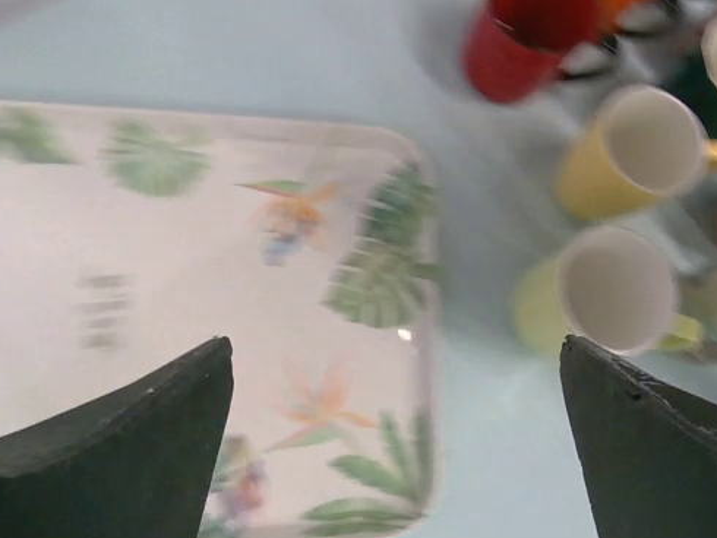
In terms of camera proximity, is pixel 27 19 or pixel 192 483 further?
pixel 27 19

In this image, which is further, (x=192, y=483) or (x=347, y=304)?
(x=347, y=304)

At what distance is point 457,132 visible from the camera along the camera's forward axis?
1.556ft

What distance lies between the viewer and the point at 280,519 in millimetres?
388

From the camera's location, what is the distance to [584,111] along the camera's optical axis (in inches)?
19.41

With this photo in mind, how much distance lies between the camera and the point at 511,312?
1.462 feet

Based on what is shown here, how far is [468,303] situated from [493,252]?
0.157 ft

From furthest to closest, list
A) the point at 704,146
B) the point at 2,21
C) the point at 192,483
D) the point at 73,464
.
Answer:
the point at 2,21 → the point at 704,146 → the point at 192,483 → the point at 73,464

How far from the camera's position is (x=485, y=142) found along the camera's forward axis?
1.559 feet

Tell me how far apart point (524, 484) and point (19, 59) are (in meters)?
0.49

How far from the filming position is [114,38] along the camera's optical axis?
18.06 inches

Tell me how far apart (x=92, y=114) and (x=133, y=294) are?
13.9 cm

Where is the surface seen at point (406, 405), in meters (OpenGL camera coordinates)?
(0.035, -0.101, -0.416)

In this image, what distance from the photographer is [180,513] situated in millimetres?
117

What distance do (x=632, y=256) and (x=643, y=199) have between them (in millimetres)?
49

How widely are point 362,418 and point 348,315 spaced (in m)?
0.08

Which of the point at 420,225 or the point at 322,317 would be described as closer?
the point at 322,317

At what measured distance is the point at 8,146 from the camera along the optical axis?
424 millimetres

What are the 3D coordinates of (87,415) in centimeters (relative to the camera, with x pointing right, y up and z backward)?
(-4.5, -2.5, -9.8)

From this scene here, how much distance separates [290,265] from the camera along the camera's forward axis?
42.8 cm

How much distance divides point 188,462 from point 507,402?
348 millimetres

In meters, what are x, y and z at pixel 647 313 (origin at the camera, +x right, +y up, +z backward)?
(0.186, -0.029, -0.353)

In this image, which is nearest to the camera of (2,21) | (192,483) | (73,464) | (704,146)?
(73,464)
